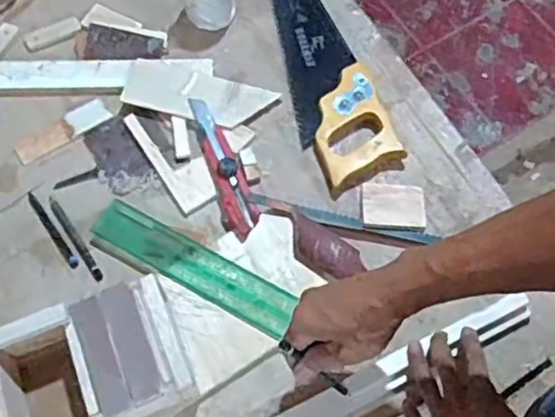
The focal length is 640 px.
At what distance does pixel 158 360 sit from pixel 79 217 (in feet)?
0.71

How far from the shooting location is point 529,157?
1.46 meters

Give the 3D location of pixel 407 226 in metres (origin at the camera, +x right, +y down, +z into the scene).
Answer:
(0.143, 0.019, 0.694)

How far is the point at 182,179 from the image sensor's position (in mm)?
737

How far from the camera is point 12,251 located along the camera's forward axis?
2.349 ft

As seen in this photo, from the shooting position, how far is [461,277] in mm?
462

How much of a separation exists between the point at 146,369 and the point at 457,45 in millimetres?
1206

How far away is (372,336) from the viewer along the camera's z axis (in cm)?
51.3

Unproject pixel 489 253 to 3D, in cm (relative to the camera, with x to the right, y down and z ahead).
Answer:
(15.1, 3.2, 44.4)

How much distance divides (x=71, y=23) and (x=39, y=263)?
1.040 feet

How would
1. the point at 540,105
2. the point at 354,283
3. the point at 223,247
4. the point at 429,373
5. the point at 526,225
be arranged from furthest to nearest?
the point at 540,105
the point at 223,247
the point at 429,373
the point at 354,283
the point at 526,225

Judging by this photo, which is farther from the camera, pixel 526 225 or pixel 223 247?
pixel 223 247

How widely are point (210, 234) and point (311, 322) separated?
0.740 ft

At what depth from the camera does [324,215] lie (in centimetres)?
70.0

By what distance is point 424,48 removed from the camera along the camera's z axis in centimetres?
152.0

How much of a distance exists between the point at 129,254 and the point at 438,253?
1.171 ft

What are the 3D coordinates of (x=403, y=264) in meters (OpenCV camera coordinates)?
(0.100, 0.044, 0.500)

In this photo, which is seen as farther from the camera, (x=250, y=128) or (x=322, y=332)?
(x=250, y=128)

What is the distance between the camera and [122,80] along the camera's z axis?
30.83 inches

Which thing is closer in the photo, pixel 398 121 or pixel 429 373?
pixel 429 373

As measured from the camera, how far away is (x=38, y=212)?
2.397 ft

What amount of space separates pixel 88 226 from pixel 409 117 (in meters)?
0.39

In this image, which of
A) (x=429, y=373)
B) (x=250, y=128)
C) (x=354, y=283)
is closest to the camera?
(x=354, y=283)
